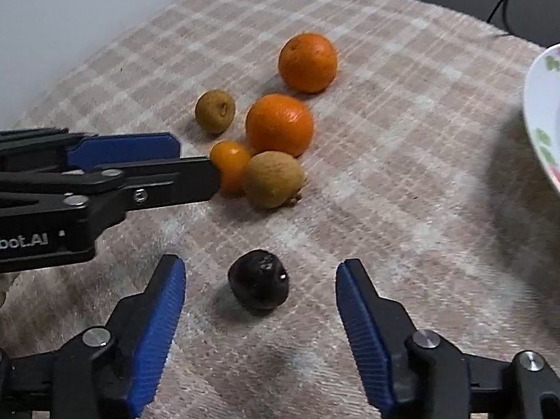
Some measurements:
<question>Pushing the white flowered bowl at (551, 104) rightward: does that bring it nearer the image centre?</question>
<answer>no</answer>
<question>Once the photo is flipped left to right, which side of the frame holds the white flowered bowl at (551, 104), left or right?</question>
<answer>left</answer>
